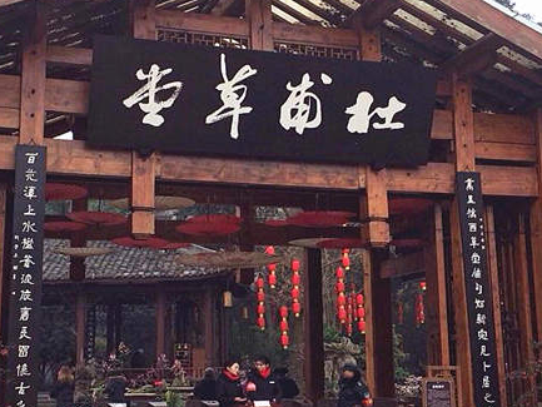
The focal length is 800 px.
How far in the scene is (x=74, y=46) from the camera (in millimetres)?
10119

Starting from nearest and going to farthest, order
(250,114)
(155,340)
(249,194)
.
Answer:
(250,114)
(249,194)
(155,340)

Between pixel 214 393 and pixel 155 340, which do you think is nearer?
pixel 214 393

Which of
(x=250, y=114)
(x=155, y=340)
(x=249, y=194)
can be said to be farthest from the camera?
(x=155, y=340)

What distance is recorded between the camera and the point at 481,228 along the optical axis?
10503 mm

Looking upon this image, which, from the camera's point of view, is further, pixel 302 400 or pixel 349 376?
pixel 302 400

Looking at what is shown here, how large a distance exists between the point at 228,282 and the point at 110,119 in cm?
1319

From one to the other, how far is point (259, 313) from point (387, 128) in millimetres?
9870

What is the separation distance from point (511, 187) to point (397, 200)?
155cm

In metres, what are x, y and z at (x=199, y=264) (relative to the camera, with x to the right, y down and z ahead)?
(-1.16, 0.99, 12.91)

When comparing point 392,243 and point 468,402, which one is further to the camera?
point 392,243

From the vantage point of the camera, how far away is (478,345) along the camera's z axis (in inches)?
401

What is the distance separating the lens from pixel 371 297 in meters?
13.8

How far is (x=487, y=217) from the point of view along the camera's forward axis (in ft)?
36.5

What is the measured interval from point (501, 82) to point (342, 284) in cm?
628

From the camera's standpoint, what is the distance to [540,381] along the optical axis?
10.8m

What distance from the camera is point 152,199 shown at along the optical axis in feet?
30.8

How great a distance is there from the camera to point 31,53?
9365 mm

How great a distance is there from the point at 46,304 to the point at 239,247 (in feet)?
43.8

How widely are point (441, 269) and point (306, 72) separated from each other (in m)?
3.42

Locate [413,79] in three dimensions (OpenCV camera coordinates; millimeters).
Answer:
(1822, -1580, 10311)

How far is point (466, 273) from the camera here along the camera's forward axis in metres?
10.4

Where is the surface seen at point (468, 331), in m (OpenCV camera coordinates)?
(2.54, 1.64, 10.26)
